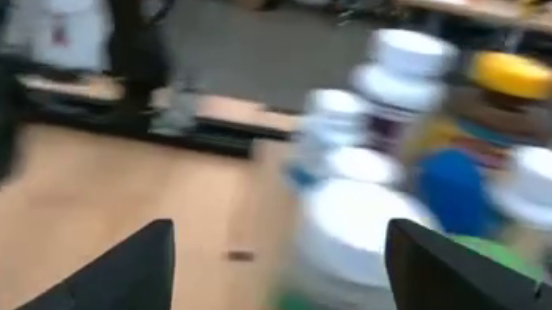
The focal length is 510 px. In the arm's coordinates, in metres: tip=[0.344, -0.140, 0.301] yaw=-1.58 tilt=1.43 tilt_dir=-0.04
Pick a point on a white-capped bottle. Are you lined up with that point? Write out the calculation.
White-capped bottle: at (331, 290)
Spot straight below the gripper: below the picture
Gap right in the picture: about 0.045 m
Gap up in the picture: about 0.069 m
Picture right, in the arm's axes = (cos(yaw), sin(yaw)) = (cos(-1.58), sin(-1.58)) = (-0.009, -1.000)
Picture up, in the arm's axes = (-sin(yaw), cos(yaw)) = (1.000, -0.009)
Move = gap right * picture right + gap up * picture up = 0.045 * (-0.009, -1.000) + 0.069 * (1.000, -0.009) = (0.069, -0.046) m
New position = tip + move = (0.344, -0.140) + (0.069, -0.046) = (0.413, -0.186) m
Length of the move = sqrt(0.069^2 + (-0.046)^2) = 0.083 m
Lined up (within 0.02 m)? 0.083 >= 0.02, so no
